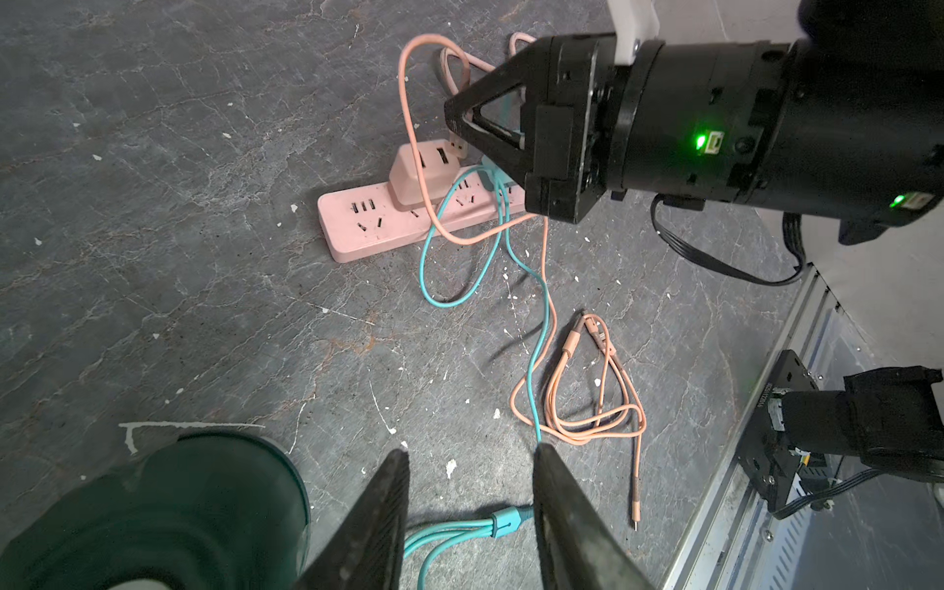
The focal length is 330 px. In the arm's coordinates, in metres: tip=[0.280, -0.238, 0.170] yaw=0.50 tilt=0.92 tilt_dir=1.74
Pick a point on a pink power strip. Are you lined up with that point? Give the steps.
Pink power strip: pixel (365, 226)
Going straight down, the gripper lands at: (383, 441)
Offset right in the picture: about -0.031 m
Offset up in the picture: about 0.137 m
Picture right, in the arm's axes = (cos(yaw), sin(yaw)) = (cos(0.50), sin(0.50)) = (0.878, 0.479)
Picture up, in the arm's axes = (-sin(yaw), cos(yaw)) = (-0.479, 0.878)
Move = offset right * picture right + offset up * picture up = -0.031 * (0.878, 0.479) + 0.137 * (-0.479, 0.878) = (-0.093, 0.105) m
Target = tip + move = (0.280, -0.238) + (-0.093, 0.105) = (0.187, -0.133) m
Distance to move = sqrt((-0.093)^2 + 0.105^2) = 0.140 m
Lined up (within 0.02 m)? 0.140 >= 0.02, so no
